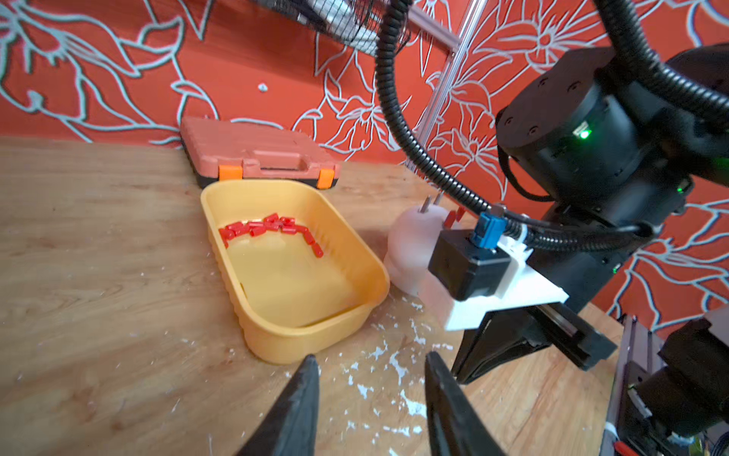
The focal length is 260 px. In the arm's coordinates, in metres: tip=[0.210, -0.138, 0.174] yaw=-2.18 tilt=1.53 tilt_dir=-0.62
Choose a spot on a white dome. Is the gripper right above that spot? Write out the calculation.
White dome: pixel (408, 244)
Spot straight below the gripper: below the image
Offset right in the image ≈ 0.089 m
Offset up in the image ≈ 0.240 m
Image right, in the arm's axes = (cos(yaw), sin(yaw)) = (cos(-2.18), sin(-2.18)) = (-0.572, -0.820)
Image up, in the arm's axes = (-sin(yaw), cos(yaw)) = (0.820, -0.572)
Move = offset right × image right + offset up × image up = 0.089 × (-0.572, -0.820) + 0.240 × (0.820, -0.572) = (0.146, -0.210) m
Goal = tip + move = (0.210, -0.138) + (0.146, -0.210) = (0.356, -0.348) m
Length of the move = √(0.146² + (-0.210)²) = 0.256 m
Lined up (within 0.02 m)? 0.256 ≥ 0.02, so no
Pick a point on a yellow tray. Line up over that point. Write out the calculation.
Yellow tray: pixel (316, 335)
Spot straight below the gripper: below the image
Offset right in the image ≈ -0.011 m
Offset up in the image ≈ 0.093 m
Image right, in the arm's axes = (cos(yaw), sin(yaw)) = (cos(-2.18), sin(-2.18)) = (-0.572, -0.820)
Image up, in the arm's axes = (-sin(yaw), cos(yaw)) = (0.820, -0.572)
Move = offset right × image right + offset up × image up = -0.011 × (-0.572, -0.820) + 0.093 × (0.820, -0.572) = (0.083, -0.044) m
Goal = tip + move = (0.210, -0.138) + (0.083, -0.044) = (0.293, -0.182) m
Length of the move = √(0.083² + (-0.044)²) = 0.094 m
Lined up before the move (within 0.02 m)? 0.094 ≥ 0.02, so no
